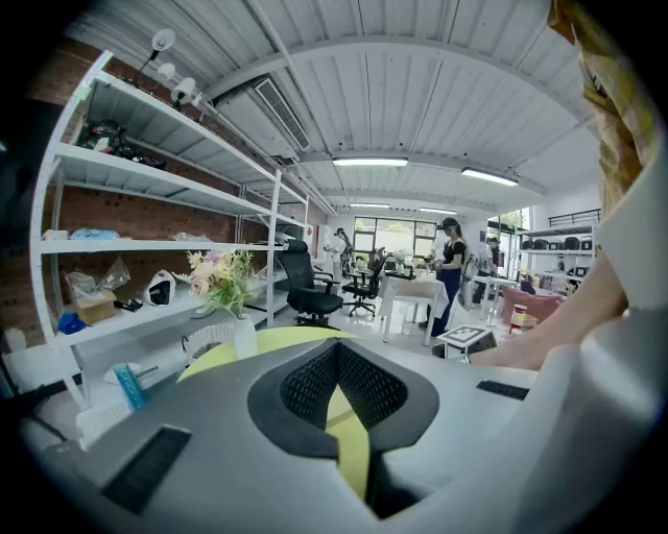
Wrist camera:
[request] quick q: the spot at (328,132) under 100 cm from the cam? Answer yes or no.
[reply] no
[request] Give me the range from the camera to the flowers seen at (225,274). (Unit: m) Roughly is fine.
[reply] about 0.31 m
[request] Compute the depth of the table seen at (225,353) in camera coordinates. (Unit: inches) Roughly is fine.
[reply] about 15 in
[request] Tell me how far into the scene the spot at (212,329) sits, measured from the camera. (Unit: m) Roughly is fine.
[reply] about 1.02 m
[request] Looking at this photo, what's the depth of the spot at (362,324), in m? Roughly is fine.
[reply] about 2.27 m
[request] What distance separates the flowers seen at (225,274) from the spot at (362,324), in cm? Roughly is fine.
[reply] about 224 cm
